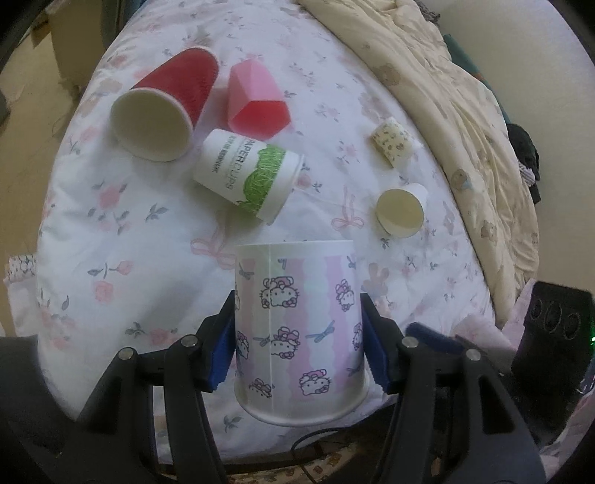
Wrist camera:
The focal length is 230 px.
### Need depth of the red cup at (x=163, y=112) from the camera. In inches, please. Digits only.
5.3

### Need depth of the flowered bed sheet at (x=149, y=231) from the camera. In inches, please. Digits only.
6.6

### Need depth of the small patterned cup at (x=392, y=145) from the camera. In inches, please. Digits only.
12.6

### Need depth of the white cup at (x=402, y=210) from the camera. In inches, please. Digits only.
11.2

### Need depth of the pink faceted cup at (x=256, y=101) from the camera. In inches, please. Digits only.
7.2

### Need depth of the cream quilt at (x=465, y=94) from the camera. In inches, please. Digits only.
21.7

